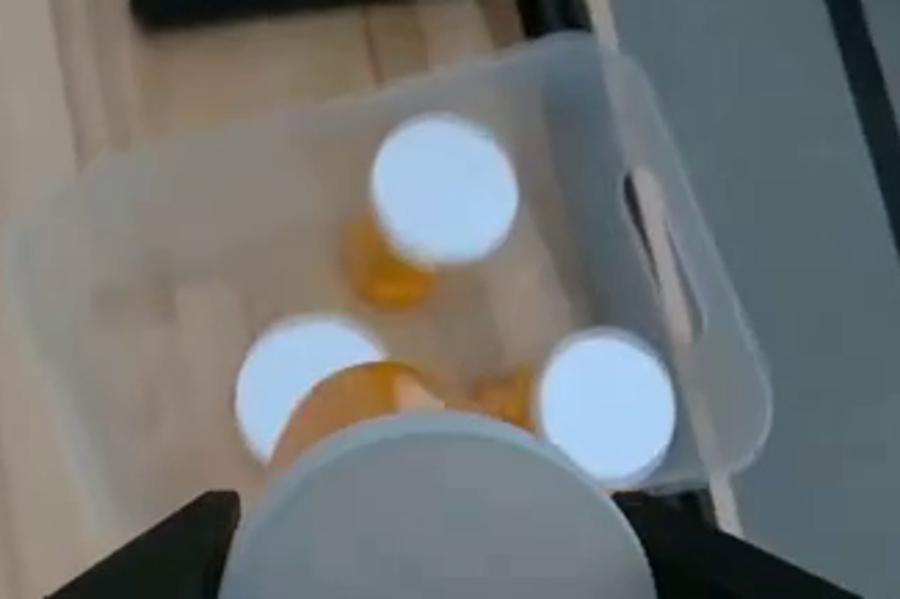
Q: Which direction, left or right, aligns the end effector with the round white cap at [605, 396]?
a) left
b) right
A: b
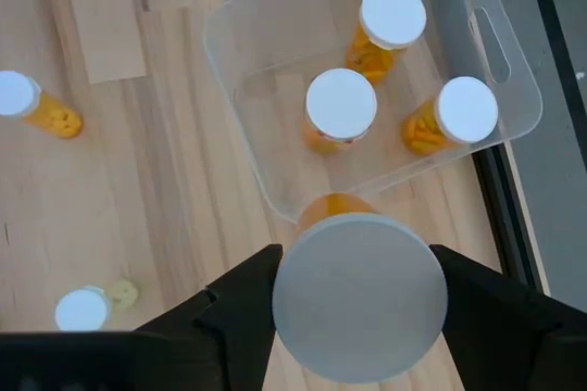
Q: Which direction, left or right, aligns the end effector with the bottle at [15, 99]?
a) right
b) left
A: b
